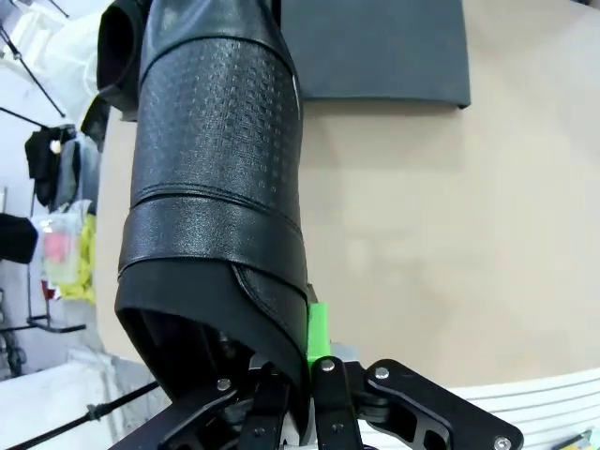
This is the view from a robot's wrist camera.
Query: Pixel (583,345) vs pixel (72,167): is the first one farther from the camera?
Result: no
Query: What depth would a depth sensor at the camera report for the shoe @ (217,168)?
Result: 10.4 centimeters
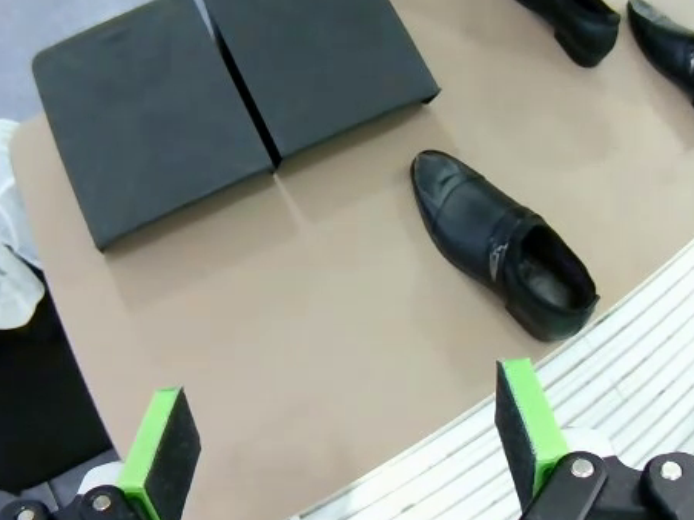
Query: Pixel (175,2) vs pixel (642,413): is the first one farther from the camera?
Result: no
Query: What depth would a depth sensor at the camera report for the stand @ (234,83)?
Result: 62.4 centimeters
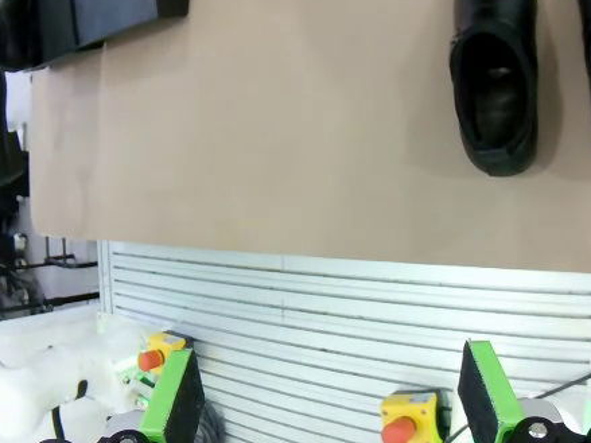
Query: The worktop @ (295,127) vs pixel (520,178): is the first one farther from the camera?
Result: yes
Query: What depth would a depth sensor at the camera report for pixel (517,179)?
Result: 44.9 centimeters
